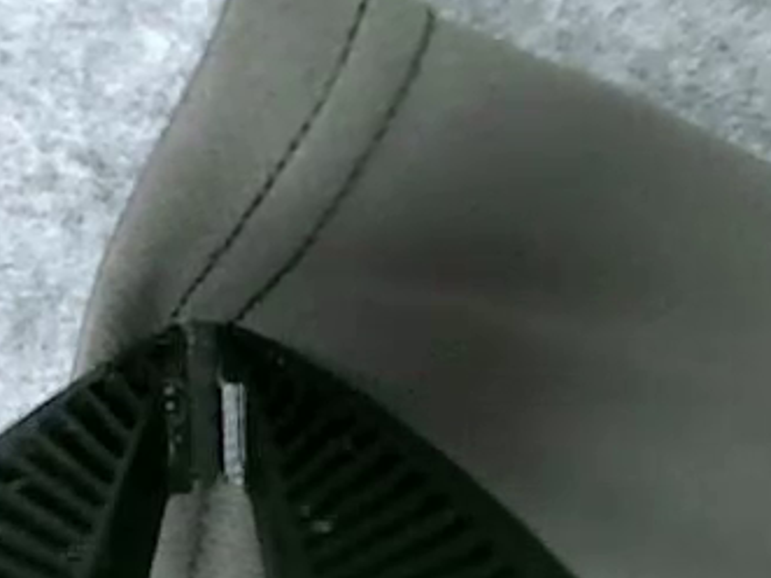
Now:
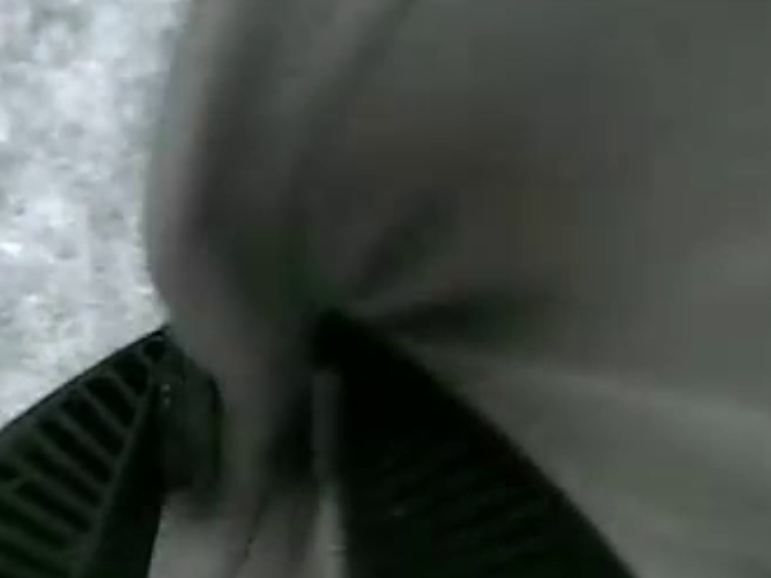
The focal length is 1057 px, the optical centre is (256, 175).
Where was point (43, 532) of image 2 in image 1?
on the gripper
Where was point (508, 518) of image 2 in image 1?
on the gripper
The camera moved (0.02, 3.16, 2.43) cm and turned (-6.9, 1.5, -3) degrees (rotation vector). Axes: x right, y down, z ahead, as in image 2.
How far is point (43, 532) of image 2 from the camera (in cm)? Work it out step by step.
Match in image 1: it moves with the camera, so can't triangulate
Estimated depth ≈ 9.2 cm
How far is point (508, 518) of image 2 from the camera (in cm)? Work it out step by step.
Match in image 1: it moves with the camera, so can't triangulate
Estimated depth ≈ 9.2 cm
